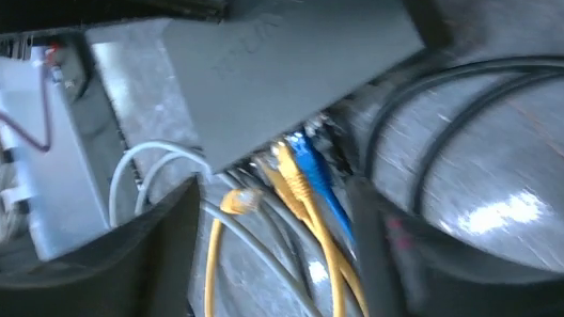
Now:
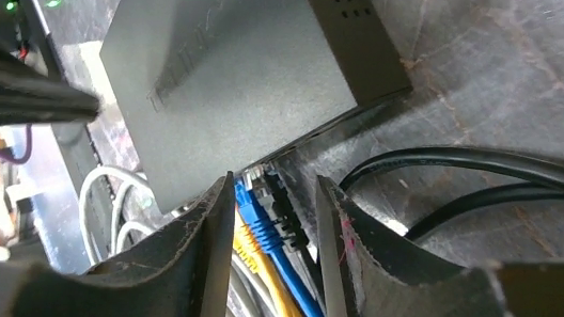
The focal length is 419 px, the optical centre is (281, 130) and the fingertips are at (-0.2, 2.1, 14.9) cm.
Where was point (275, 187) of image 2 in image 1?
[333, 134]
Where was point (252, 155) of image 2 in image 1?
[320, 103]
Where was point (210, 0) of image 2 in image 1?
out of view
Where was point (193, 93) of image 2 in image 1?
[265, 57]
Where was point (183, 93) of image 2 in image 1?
[254, 58]
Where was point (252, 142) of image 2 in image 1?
[321, 92]
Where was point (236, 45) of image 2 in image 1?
[315, 13]
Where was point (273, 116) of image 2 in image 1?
[345, 68]
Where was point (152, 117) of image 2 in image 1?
[215, 83]
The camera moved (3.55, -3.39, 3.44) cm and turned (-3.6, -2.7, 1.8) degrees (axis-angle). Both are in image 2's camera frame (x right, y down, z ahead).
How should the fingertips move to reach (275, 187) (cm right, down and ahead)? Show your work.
Match in image 1: (333, 134)
Lens distortion: small
Corrected for the turn = (333, 134) rotated by (3.6, 2.7, -1.8) degrees = (353, 106)
Disparity in y = 106 - 187 = -81 px
Pixels from centre = 106 - 130 = -24 px
Depth = (focal length * move down - pixels from centre * move ahead) / disparity = (419 * (-3.39) - (-24) * 3.44) / (-81) = (-1420.41 - (-82.56)) / (-81) = -1337.85 / (-81) = 16.5 cm
Right of the camera = (x - centre x) * depth / focal length = (275 - 281) * 16.5 / 419 = -0.2 cm
Down from the camera = (y - centre y) * depth / focal length = (187 - 130) * 16.5 / 419 = 2.2 cm
From the fingertips = (right, down, depth) - fingertips = (-0.2, 2.2, 16.5) - (-0.2, 2.1, 14.9) = (0.0, 0.1, 1.6) cm
Is that point where the fingertips would close? maybe
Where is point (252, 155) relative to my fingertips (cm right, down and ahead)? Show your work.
Match in image 1: (320, 103)
Lens distortion: small
Corrected for the turn = (320, 103) rotated by (3.6, 2.7, -1.8) degrees = (339, 75)
Disparity in x = 339 - 252 = 87 px
Pixels from centre = 339 - 281 = 58 px
Depth = (focal length * move right - pixels from centre * move ahead) / disparity = (419 * 3.55 - 58 * 3.44) / 87 = (1487.45 - 199.52) / 87 = 1287.93 / 87 = 14.8 cm
Right of the camera = (x - centre x) * depth / focal length = (252 - 281) * 14.8 / 419 = -1.0 cm
Down from the camera = (y - centre y) * depth / focal length = (155 - 130) * 14.8 / 419 = 0.9 cm
From the fingertips = (right, down, depth) - fingertips = (-1.0, 0.9, 14.8) - (-0.2, 2.1, 14.9) = (-0.8, -1.2, -0.1) cm
Is that point where the fingertips would close? maybe
